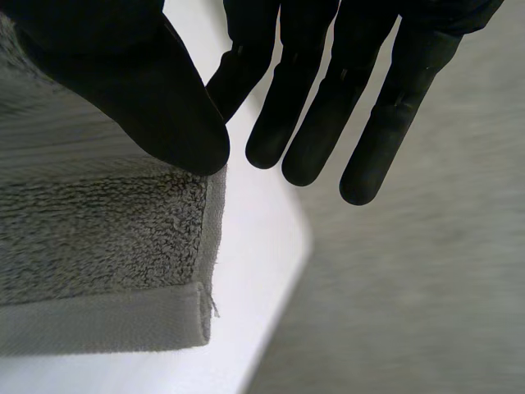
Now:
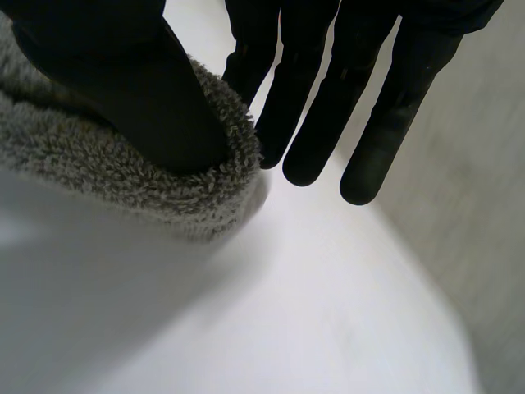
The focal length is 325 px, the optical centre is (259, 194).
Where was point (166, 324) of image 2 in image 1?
out of view
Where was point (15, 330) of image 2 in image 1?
out of view
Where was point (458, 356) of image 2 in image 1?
[289, 253]
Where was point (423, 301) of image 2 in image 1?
[273, 206]
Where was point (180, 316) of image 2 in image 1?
out of view
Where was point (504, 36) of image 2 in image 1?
out of view
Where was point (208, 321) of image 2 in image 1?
out of view
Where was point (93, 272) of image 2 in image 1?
out of view
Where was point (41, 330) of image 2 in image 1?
out of view
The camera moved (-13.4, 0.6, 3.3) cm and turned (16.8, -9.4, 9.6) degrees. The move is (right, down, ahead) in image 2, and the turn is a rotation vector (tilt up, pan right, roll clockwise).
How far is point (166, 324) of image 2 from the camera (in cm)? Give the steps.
Match in image 1: out of view, so can't triangulate
Depth by eye ~ 17.3 cm
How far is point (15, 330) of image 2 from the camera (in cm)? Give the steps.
Match in image 1: out of view, so can't triangulate
Depth by eye ~ 12.5 cm
